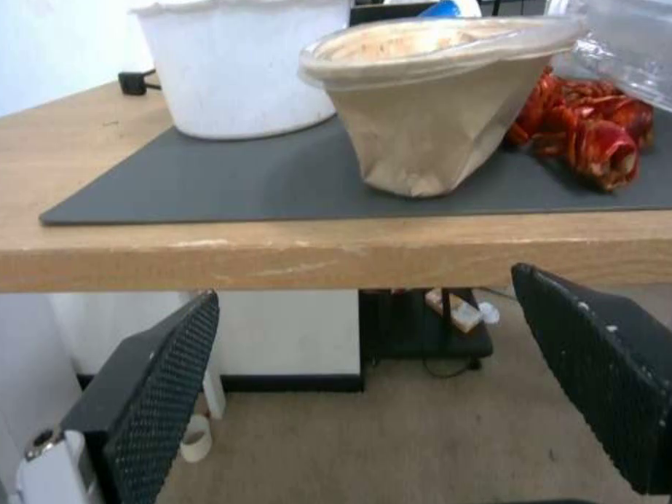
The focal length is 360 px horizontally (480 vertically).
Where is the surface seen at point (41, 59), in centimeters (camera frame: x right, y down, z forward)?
(-65.3, -32.1, 77.5)

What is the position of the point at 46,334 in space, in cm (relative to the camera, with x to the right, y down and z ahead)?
(-83.8, 17.9, 100.3)

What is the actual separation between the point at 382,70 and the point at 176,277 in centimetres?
13.3

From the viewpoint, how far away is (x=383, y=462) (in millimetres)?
952

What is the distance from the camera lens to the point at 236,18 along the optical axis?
0.275 m

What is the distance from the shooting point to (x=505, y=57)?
0.151 metres

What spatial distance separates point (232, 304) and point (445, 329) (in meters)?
0.715

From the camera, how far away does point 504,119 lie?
215mm

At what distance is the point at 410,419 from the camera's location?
104.1 centimetres

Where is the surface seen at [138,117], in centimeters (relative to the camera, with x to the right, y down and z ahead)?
(-24.6, -12.6, 43.8)

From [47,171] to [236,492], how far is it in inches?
31.81

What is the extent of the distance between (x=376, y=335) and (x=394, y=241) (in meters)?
1.071

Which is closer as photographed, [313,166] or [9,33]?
[313,166]

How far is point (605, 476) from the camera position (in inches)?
35.66

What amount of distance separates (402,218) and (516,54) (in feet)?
0.261

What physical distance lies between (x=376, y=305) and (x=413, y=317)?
0.459ft

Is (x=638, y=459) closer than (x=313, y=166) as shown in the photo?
Yes

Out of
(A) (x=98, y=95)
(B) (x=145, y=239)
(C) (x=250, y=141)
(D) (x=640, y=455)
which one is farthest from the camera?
(A) (x=98, y=95)

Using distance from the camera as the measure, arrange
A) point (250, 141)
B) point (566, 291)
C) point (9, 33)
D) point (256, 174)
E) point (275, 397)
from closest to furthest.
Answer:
point (566, 291)
point (256, 174)
point (250, 141)
point (9, 33)
point (275, 397)

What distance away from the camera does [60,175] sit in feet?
0.930

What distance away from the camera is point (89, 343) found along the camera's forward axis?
42.80 inches

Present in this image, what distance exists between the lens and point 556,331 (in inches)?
3.81

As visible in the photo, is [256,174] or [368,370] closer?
[256,174]
